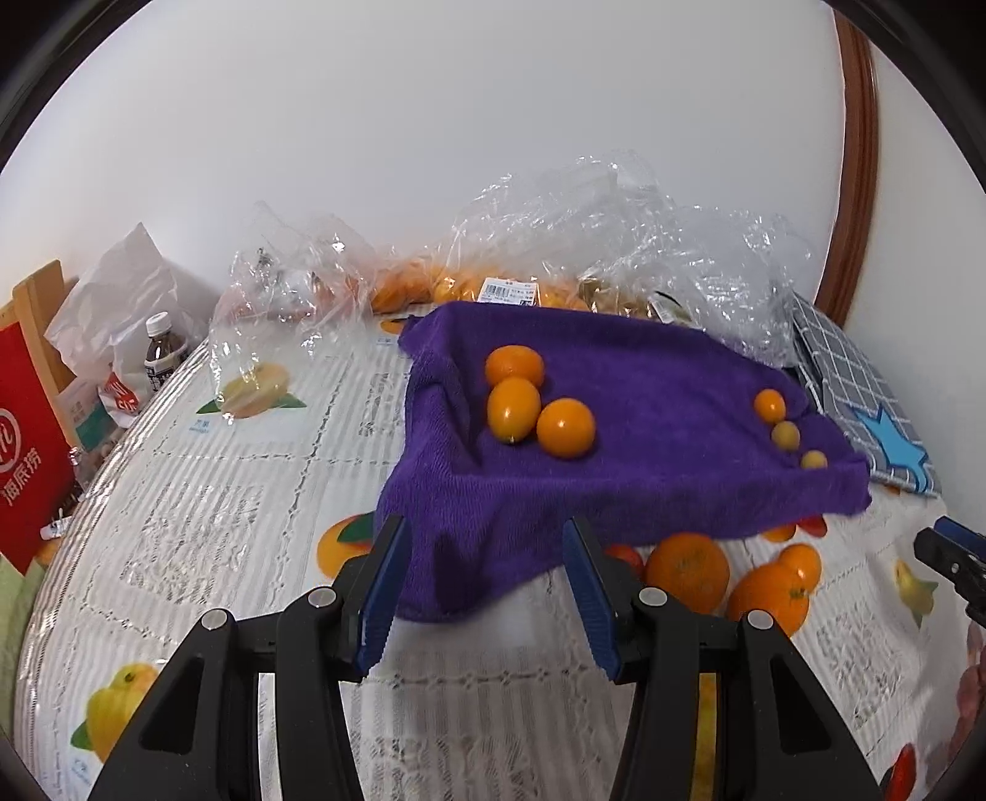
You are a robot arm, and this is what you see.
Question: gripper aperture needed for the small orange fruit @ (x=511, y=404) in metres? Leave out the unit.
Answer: 0.031

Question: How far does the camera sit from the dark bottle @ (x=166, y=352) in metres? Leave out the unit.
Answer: 0.289

